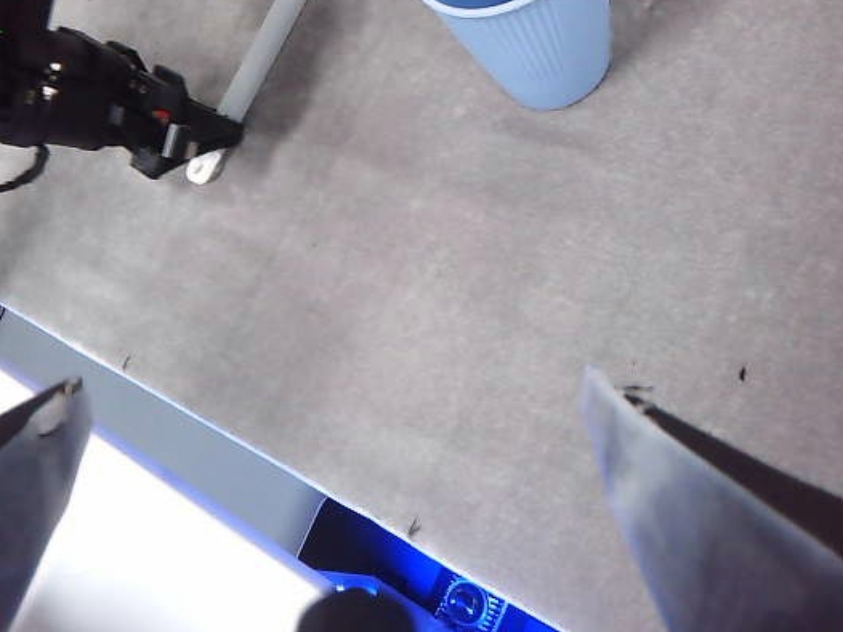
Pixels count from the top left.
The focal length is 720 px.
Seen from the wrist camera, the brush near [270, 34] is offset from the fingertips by five centimetres left.
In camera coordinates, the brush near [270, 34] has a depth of forty-eight centimetres.
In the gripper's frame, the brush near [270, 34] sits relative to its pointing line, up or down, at four centimetres up.
